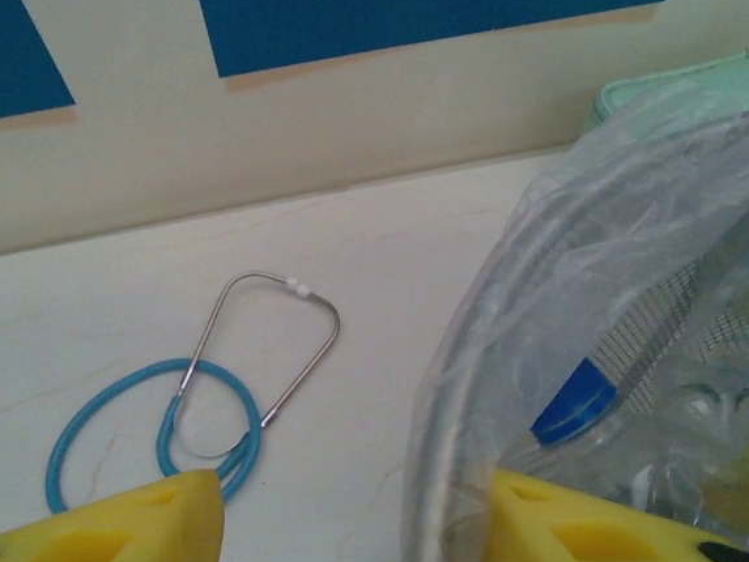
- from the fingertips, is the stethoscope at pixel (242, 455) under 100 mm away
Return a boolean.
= False
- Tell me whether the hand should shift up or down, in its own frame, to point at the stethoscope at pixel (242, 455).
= Down
